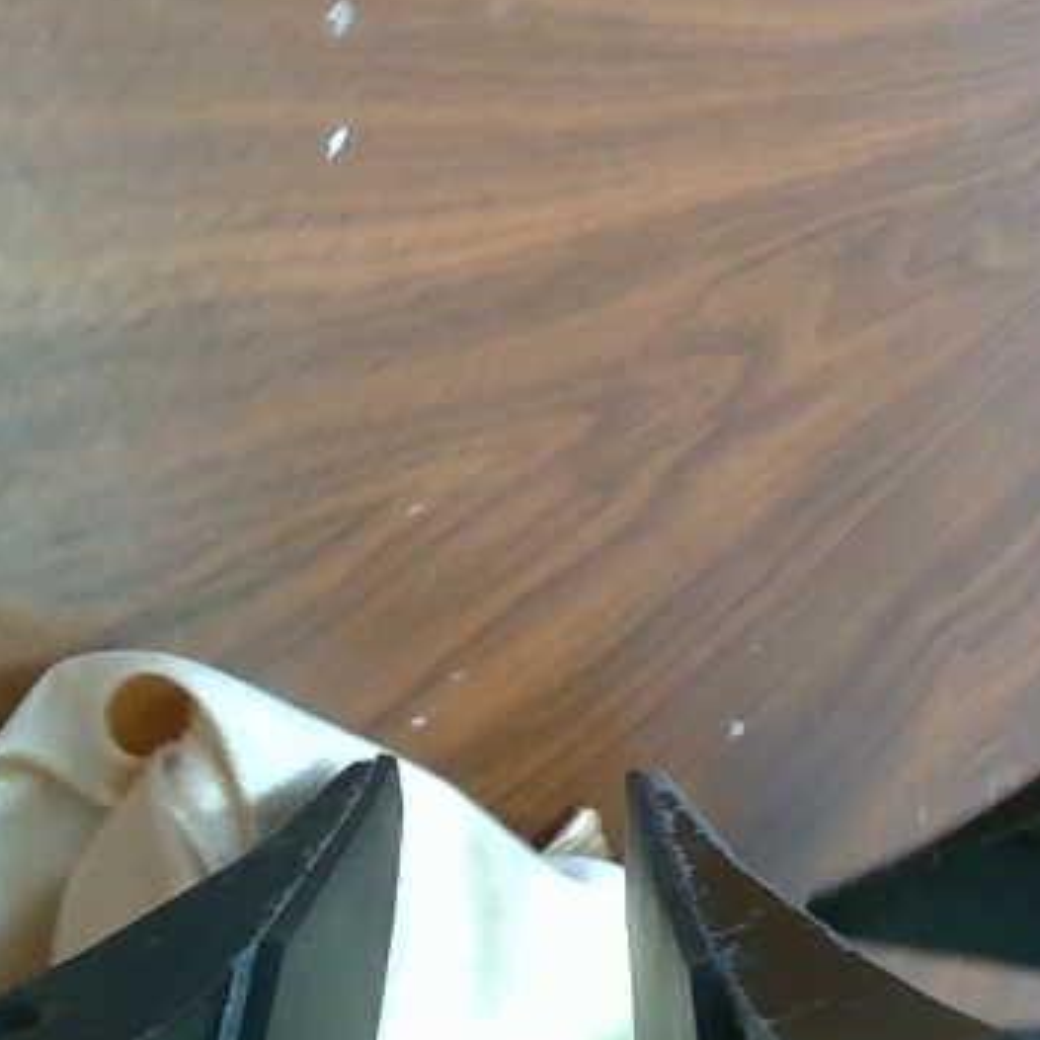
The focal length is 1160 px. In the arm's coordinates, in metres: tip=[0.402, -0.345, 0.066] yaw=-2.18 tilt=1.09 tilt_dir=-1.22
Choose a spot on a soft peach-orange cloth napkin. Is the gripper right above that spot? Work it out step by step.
Soft peach-orange cloth napkin: pixel (143, 768)
Spot straight below the gripper: (272, 748)
Gap right in the picture ~ -0.034 m
Gap up in the picture ~ 0.004 m
Picture right, in the arm's axes = (cos(yaw), sin(yaw)) = (cos(-2.18), sin(-2.18)) = (-0.572, -0.820)
Picture up, in the arm's axes = (-sin(yaw), cos(yaw)) = (0.820, -0.572)
Move = gap right * picture right + gap up * picture up = -0.034 * (-0.572, -0.820) + 0.004 * (0.820, -0.572) = (0.023, 0.026) m
Target = tip + move = (0.402, -0.345) + (0.023, 0.026) = (0.425, -0.319) m
Distance to move = sqrt(0.023**2 + 0.026**2) = 0.035 m
Lined up (within 0.02 m)? 0.035 >= 0.02, so no
